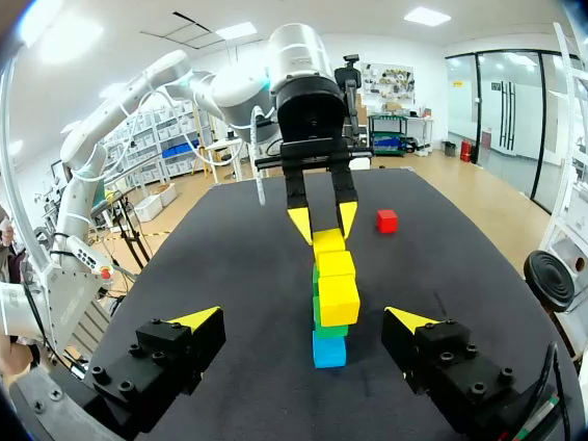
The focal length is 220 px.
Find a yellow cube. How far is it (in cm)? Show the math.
Location: (338, 290)
Edge pixels: (320, 302), (358, 299)
Apparent size = √((358 - 320)² + (302 - 299)²) = 38 px
Real size ≈ 2.9 cm
Depth = focal length · real size / apparent size = 220 · 2.9 / 38 = 16.8 cm
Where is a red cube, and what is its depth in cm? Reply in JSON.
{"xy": [385, 217], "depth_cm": 36.7}
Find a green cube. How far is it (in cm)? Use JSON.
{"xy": [323, 332], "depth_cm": 18.6}
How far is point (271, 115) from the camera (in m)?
0.26
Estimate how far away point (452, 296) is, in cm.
24.0
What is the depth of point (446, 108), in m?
3.57
